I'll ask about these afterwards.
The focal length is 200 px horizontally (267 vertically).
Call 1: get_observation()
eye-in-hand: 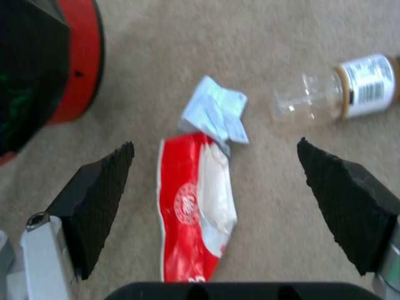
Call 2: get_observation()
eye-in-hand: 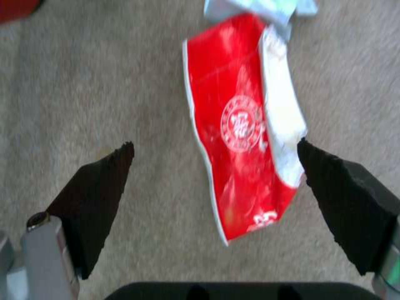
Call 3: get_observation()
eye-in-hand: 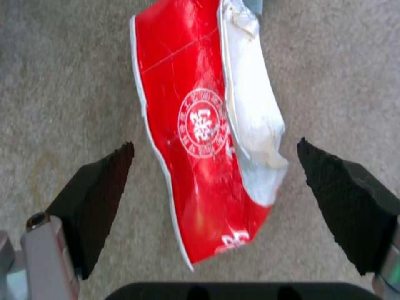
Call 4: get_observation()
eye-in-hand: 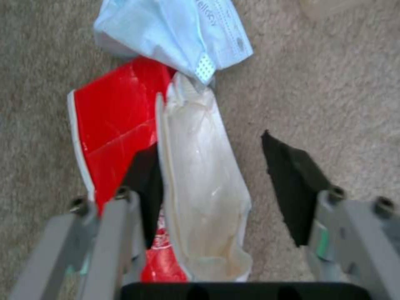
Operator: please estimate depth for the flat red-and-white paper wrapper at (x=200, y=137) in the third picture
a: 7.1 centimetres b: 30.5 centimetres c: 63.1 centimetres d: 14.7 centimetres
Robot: d: 14.7 centimetres
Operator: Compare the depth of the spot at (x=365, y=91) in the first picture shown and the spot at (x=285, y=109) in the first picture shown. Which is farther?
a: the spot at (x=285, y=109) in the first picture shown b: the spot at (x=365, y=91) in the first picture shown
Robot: a: the spot at (x=285, y=109) in the first picture shown
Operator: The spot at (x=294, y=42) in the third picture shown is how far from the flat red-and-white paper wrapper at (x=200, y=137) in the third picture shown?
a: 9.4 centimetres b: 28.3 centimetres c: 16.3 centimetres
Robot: a: 9.4 centimetres
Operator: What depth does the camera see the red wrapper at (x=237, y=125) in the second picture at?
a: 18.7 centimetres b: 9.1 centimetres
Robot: a: 18.7 centimetres
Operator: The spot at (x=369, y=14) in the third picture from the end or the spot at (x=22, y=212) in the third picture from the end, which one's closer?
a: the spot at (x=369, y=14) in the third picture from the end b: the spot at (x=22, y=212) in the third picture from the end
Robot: a: the spot at (x=369, y=14) in the third picture from the end
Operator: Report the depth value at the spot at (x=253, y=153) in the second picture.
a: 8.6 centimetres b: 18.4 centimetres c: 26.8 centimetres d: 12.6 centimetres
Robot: b: 18.4 centimetres
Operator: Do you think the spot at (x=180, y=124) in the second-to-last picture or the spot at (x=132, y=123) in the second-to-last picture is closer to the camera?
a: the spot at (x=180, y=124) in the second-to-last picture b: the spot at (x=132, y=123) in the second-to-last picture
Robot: a: the spot at (x=180, y=124) in the second-to-last picture
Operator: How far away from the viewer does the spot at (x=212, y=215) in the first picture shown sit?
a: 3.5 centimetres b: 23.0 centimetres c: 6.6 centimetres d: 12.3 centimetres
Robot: b: 23.0 centimetres
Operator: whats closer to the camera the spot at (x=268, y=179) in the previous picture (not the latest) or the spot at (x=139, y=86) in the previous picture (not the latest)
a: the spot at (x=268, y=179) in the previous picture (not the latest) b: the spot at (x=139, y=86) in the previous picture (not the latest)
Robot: a: the spot at (x=268, y=179) in the previous picture (not the latest)
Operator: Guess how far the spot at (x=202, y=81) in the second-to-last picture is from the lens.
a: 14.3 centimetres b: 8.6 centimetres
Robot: a: 14.3 centimetres
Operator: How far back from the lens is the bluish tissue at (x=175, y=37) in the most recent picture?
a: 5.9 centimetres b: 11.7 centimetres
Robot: b: 11.7 centimetres
